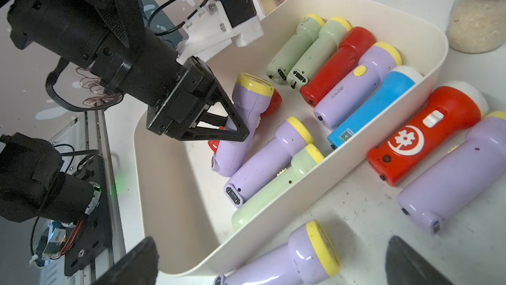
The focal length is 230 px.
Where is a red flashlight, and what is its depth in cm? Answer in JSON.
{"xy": [455, 108], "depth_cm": 22.0}
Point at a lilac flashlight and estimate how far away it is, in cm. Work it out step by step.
Pixel: (292, 136)
Edges: (227, 196), (304, 126)
Apparent span = sqrt((304 - 227)**2 + (196 - 126)**2) = 104 px
Real span ~ 11.7 cm
Depth = focal length * real span / apparent span = 230 * 11.7 / 104 = 25.9 cm
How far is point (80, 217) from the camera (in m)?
0.363
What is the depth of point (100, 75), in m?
0.186
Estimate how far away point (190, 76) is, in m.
0.191
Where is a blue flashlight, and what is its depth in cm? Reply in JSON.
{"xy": [403, 76], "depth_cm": 25.0}
